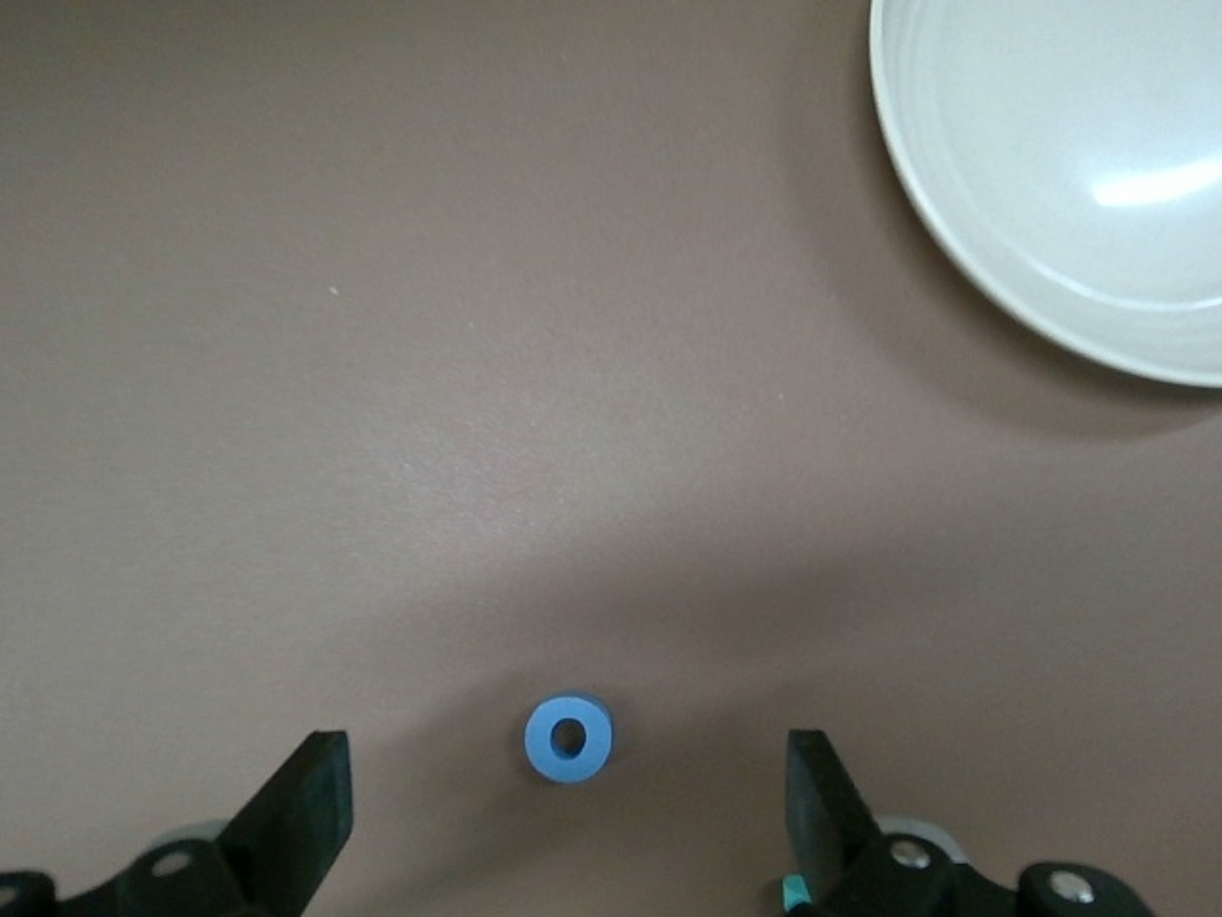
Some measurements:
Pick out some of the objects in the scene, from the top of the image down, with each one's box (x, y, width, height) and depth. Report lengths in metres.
1. white plate: [871, 0, 351, 386], 0.233 m
2. blue ring: [525, 693, 88, 90], 0.218 m

